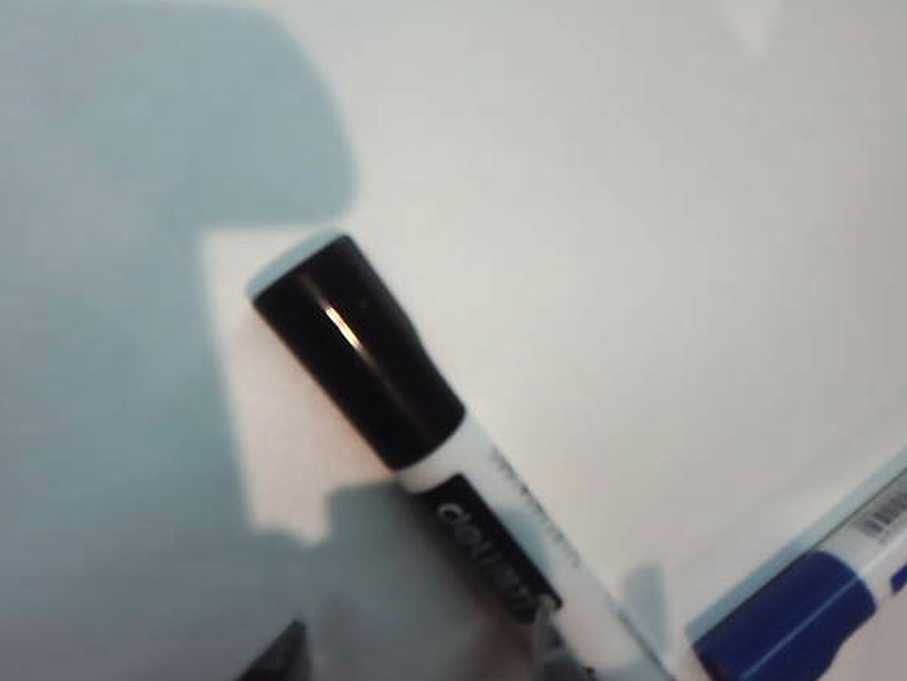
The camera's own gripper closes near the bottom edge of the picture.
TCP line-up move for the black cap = Left 1.2 centimetres / up 3.9 centimetres
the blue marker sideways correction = Right 5.9 centimetres
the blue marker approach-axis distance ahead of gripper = 2.4 centimetres
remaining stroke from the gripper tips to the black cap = 2.2 centimetres
